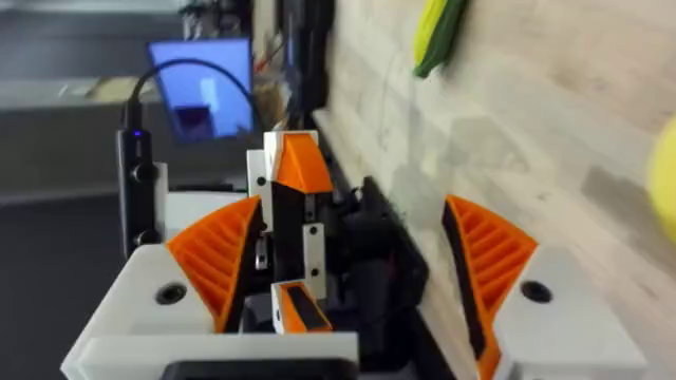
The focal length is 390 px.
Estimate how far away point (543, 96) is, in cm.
26.7
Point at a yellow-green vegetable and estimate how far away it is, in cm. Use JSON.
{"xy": [435, 35], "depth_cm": 33.8}
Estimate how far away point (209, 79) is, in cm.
149.2
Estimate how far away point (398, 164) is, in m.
0.49
